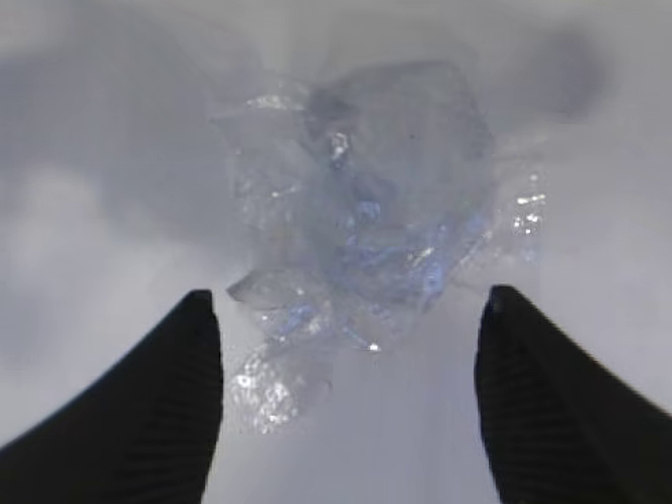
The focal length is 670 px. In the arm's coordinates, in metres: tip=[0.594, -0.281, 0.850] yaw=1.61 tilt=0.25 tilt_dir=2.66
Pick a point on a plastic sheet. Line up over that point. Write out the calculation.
Plastic sheet: pixel (365, 219)
Going straight down, the gripper lands at: (316, 219)
Gap right in the picture ≈ 0.013 m
Gap up in the picture ≈ -0.001 m
Picture right, in the arm's axes = (cos(yaw), sin(yaw)) = (cos(1.61), sin(1.61)) = (-0.039, 0.999)
Picture up, in the arm's axes = (-sin(yaw), cos(yaw)) = (-0.999, -0.039)
Move = gap right × picture right + gap up × picture up = 0.013 × (-0.039, 0.999) + (-0.001) × (-0.999, -0.039) = (0.000, 0.013) m
New position = tip + move = (0.594, -0.281) + (0.000, 0.013) = (0.594, -0.268) m
Distance to move = √(0.000² + 0.013²) = 0.013 m
Lined up to begin with (within 0.02 m)? 0.013 < 0.02, so yes
